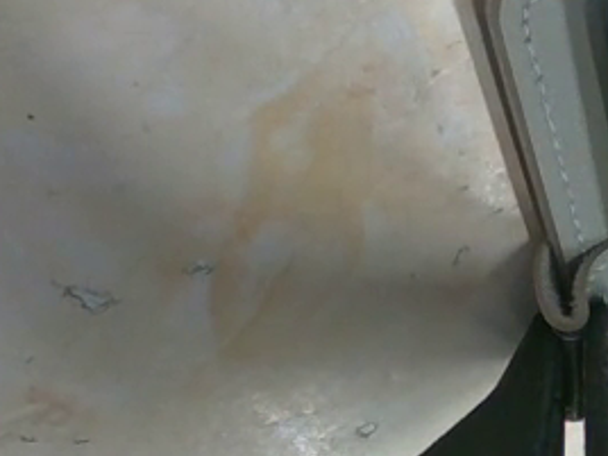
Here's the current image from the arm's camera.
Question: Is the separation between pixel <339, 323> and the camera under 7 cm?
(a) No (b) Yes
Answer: (a)

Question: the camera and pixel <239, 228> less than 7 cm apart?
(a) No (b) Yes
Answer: (a)

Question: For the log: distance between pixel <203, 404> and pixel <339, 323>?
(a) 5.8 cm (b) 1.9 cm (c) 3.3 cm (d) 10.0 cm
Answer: (b)

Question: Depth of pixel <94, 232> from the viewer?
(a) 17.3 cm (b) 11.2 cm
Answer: (b)

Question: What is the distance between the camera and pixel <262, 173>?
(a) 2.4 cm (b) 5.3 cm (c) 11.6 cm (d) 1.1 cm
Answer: (c)

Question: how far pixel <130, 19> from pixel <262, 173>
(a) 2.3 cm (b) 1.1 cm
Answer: (a)

